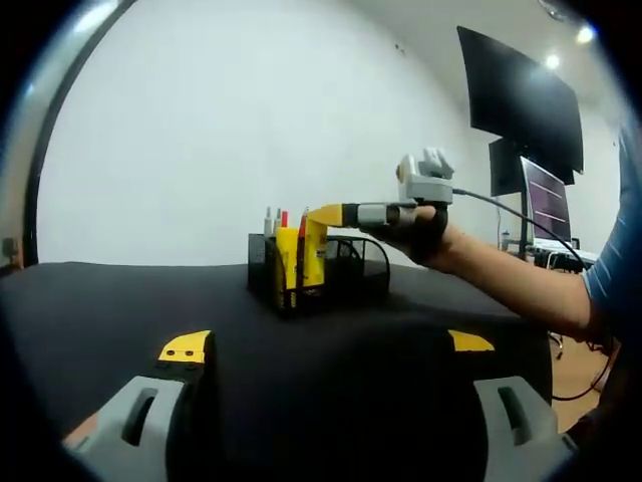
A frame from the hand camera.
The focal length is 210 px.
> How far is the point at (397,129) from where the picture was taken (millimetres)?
975 millimetres
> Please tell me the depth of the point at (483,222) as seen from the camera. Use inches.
70.6 inches
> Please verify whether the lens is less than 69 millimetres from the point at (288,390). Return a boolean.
False
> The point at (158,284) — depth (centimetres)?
30.1 centimetres
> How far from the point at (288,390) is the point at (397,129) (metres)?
1.178 metres
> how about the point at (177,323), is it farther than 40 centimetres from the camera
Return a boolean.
False
